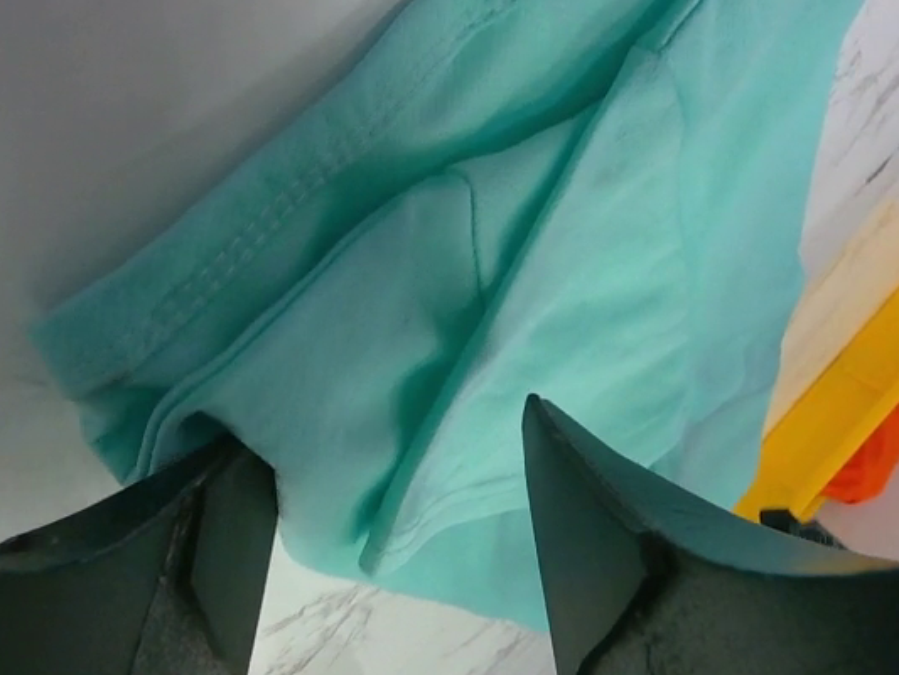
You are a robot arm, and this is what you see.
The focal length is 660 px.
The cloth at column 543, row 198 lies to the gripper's right.
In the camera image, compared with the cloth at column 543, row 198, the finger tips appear lower.
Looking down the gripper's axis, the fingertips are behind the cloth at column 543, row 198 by 34 millimeters.
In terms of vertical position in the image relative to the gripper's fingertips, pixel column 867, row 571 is further down.
